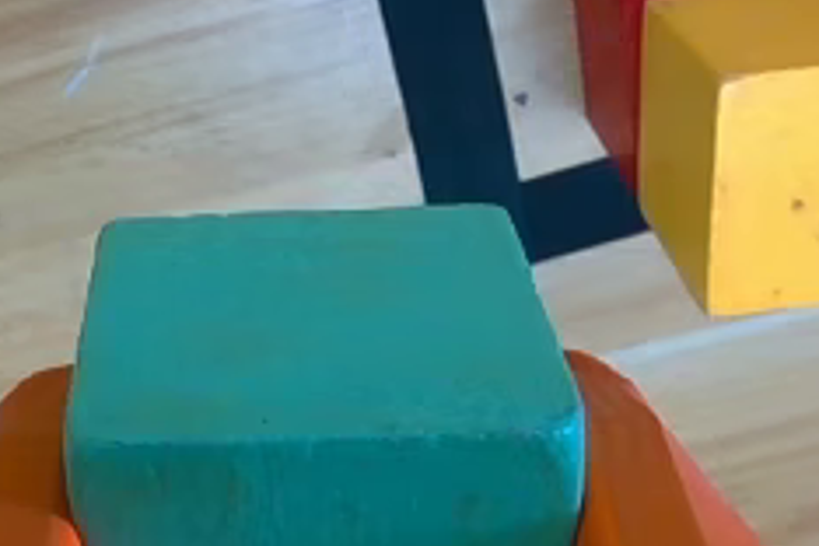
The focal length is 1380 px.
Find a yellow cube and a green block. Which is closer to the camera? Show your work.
Yellow cube: pixel (813, 110), depth ≈ 19.6 cm
Green block: pixel (323, 428), depth ≈ 10.9 cm
Compare the depths: 10.9 < 19.6
Answer: green block
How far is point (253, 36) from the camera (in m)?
0.271
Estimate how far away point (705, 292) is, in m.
0.213
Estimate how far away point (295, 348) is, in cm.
11.8
